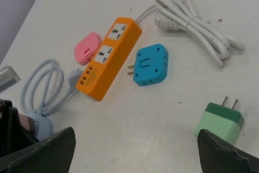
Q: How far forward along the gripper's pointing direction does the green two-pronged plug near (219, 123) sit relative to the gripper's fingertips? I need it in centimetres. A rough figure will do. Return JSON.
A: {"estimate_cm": 7}
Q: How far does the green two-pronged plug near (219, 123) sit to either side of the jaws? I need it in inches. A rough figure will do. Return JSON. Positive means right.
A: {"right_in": 3}
